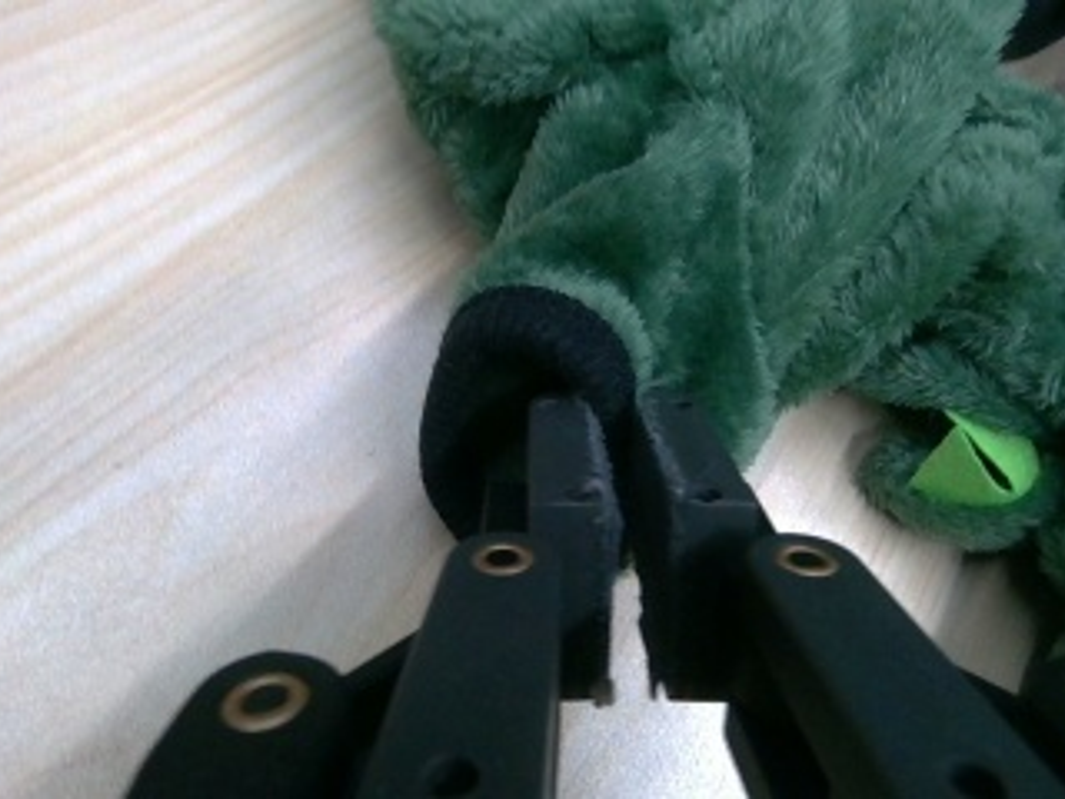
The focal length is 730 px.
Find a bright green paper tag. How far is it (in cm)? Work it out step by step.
Location: (980, 474)
Opposite edges: (965, 503), (991, 430)
Size in pixels = √((991 − 965)² + (503 − 430)²) = 77 px
True size ≈ 1.4 cm
Depth = focal length × true size ÷ size in pixels = 730 × 1.4 ÷ 77 = 13.3 cm
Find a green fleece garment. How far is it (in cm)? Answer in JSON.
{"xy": [837, 214], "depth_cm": 12.3}
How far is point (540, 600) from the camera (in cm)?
6.4
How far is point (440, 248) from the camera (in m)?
0.141
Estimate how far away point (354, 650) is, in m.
0.109
